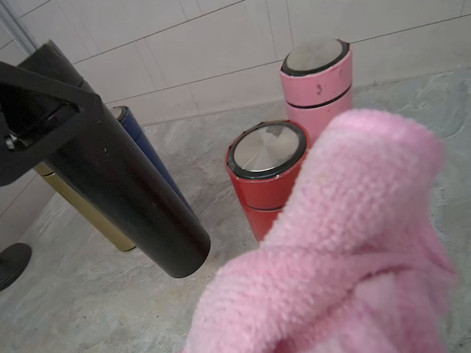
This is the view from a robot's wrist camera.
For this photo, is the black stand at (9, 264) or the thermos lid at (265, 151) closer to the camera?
the thermos lid
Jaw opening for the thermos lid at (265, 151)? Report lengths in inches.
2.3 in
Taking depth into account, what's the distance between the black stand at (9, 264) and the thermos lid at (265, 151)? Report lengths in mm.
670 mm
